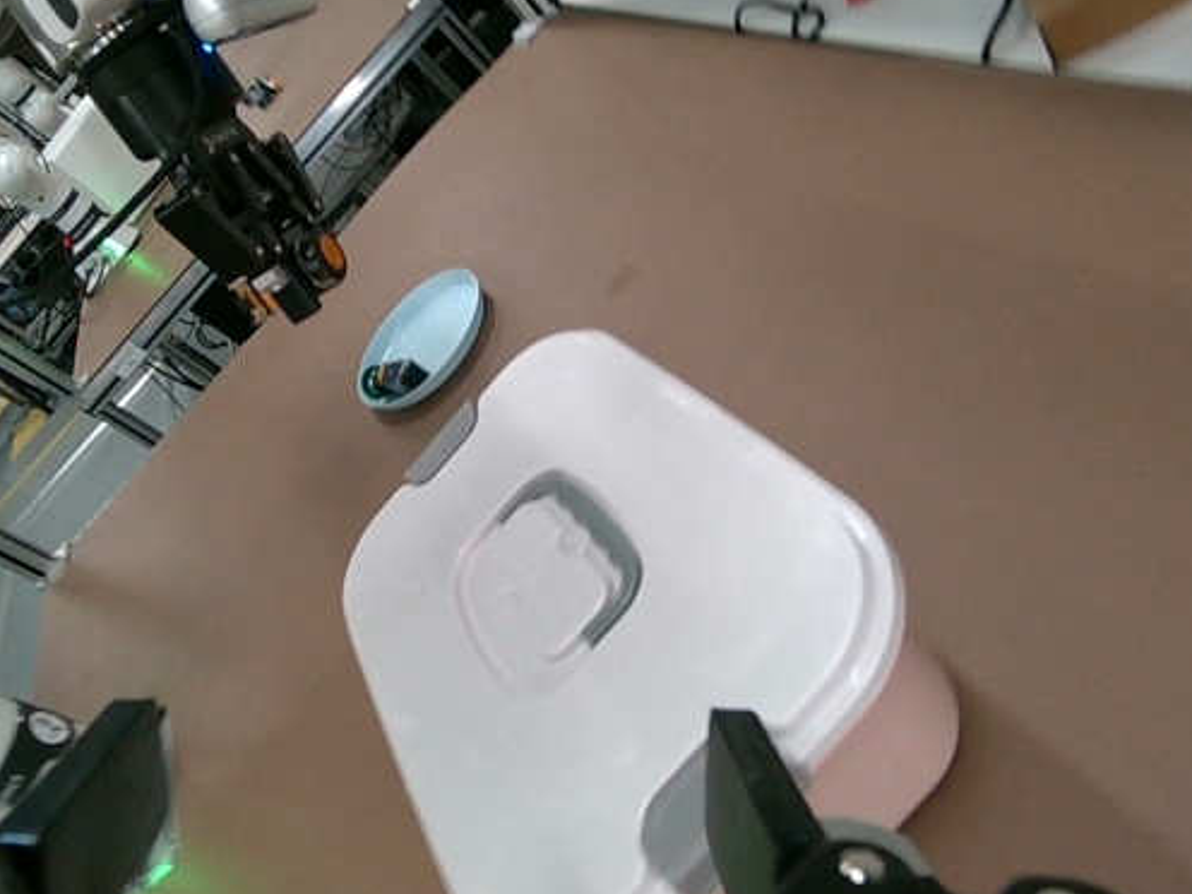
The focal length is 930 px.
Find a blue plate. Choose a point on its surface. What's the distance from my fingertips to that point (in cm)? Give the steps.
Where the fingertips would meet: pixel (442, 727), depth ≈ 16.4 cm
Blue plate: pixel (431, 330), depth ≈ 103.2 cm
Forward = object depth − fingertip depth = 103.2 − 16.4 = 86.8 cm
Right of the fingertips ≈ -6.9 cm
Down from the fingertips ≈ -12.4 cm
Total distance = √(forward² + right² + down²) = √(86.8² + (-6.9)² + (-12.4)²) = 88.0 cm
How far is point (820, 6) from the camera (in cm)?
90.5
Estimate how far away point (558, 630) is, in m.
0.43
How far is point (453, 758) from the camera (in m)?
0.44
